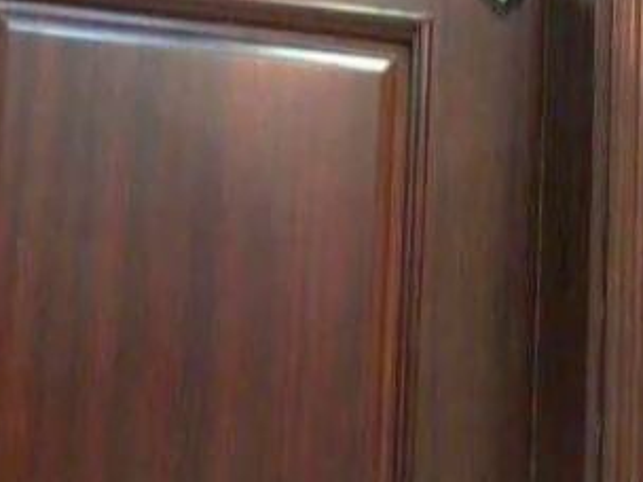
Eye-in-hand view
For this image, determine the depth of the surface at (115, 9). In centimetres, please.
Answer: around 64.8 cm
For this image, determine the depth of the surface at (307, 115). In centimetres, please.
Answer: around 66.7 cm
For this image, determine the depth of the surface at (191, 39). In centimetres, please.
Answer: around 65.7 cm
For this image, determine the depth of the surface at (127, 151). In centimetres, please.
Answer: around 63.9 cm
